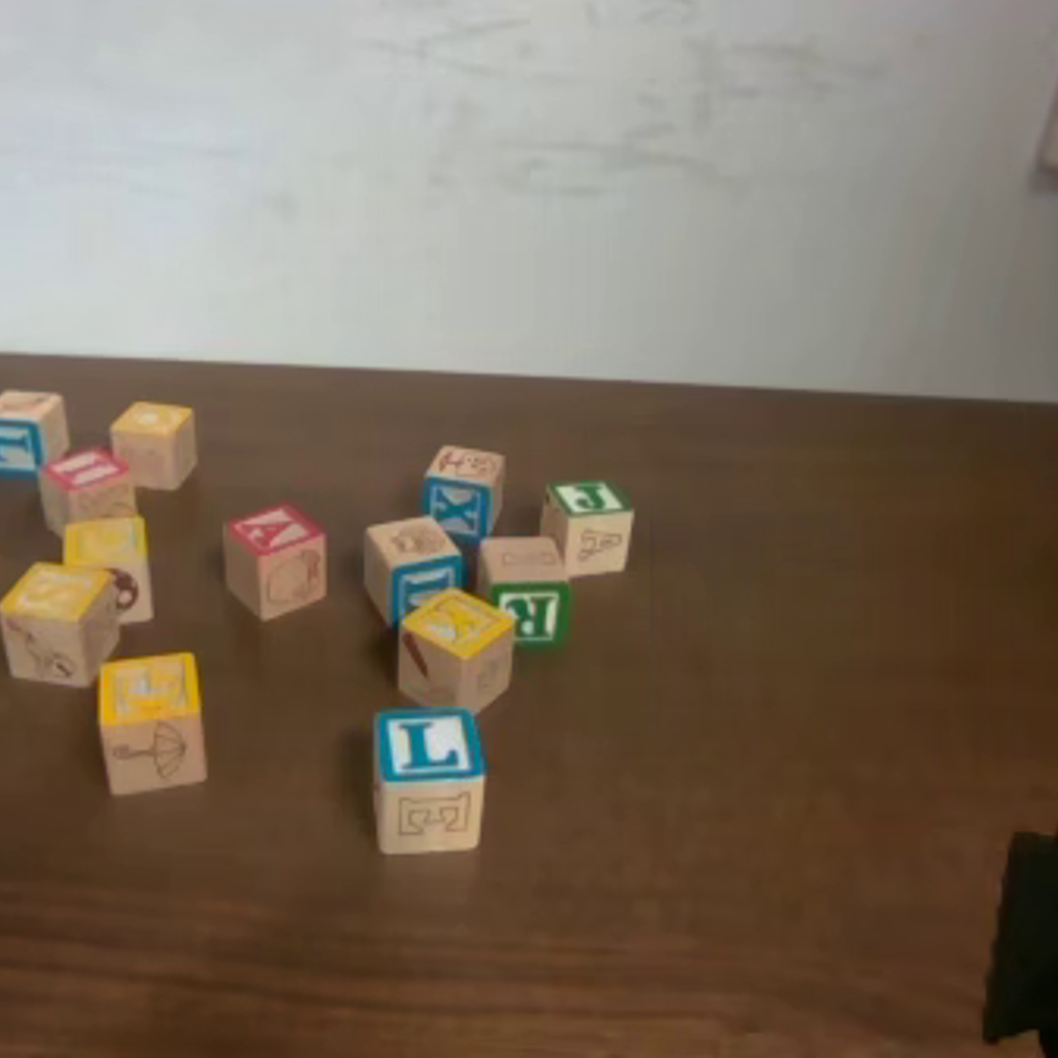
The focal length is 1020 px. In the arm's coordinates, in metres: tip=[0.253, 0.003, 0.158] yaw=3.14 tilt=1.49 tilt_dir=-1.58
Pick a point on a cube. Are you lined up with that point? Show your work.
Cube: at (425, 739)
Going straight down, the gripper lands: below the picture
Error right in the picture ~ 0.005 m
Error up in the picture ~ 0.168 m
Picture right, in the arm's axes = (cos(yaw), sin(yaw)) = (cos(3.14), sin(3.14)) = (-1.000, 0.002)
Picture up, in the arm's axes = (-sin(yaw), cos(yaw)) = (-0.002, -1.000)
Move = error right * picture right + error up * picture up = 0.005 * (-1.000, 0.002) + 0.168 * (-0.002, -1.000) = (-0.005, -0.168) m
Goal = tip + move = (0.253, 0.003) + (-0.005, -0.168) = (0.248, -0.165) m
Distance to move = sqrt((-0.005)**2 + (-0.168)**2) = 0.168 m
Lined up (within 0.02 m)? 0.168 >= 0.02, so no
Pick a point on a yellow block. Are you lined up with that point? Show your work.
Yellow block: at (149, 692)
Going straight down, the gripper lands: below the picture
Error right in the picture ~ -0.083 m
Error up in the picture ~ 0.185 m
Picture right, in the arm's axes = (cos(yaw), sin(yaw)) = (cos(3.14), sin(3.14)) = (-1.000, 0.002)
Picture up, in the arm's axes = (-sin(yaw), cos(yaw)) = (-0.002, -1.000)
Move = error right * picture right + error up * picture up = -0.083 * (-1.000, 0.002) + 0.185 * (-0.002, -1.000) = (0.083, -0.185) m
Goal = tip + move = (0.253, 0.003) + (0.083, -0.185) = (0.336, -0.182) m
Distance to move = sqrt(0.083**2 + (-0.185)**2) = 0.203 m
Lined up (within 0.02 m)? 0.203 >= 0.02, so no
